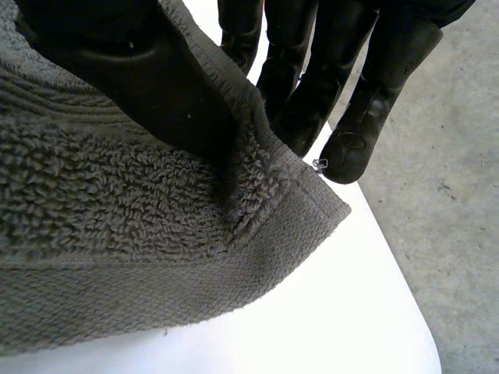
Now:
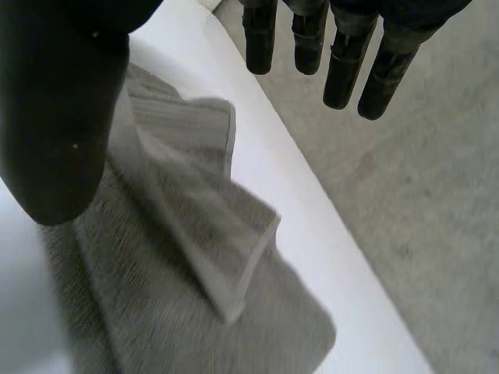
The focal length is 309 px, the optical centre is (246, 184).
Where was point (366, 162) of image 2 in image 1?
out of view
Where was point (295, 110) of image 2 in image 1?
out of view
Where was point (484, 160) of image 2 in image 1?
out of view
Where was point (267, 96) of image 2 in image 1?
out of view
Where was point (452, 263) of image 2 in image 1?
[413, 84]
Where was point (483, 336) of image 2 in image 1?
[433, 168]
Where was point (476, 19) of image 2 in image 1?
out of view
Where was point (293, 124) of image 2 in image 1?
out of view
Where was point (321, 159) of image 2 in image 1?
out of view
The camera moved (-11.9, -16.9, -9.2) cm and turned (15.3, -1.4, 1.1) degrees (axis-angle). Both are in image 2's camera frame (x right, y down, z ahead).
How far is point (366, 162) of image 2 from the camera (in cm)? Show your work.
Same point in image 1: out of view, so can't triangulate
Depth by eye ≈ 62.6 cm
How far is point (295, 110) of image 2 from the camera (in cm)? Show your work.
Same point in image 1: out of view, so can't triangulate
Depth by eye ≈ 71.8 cm
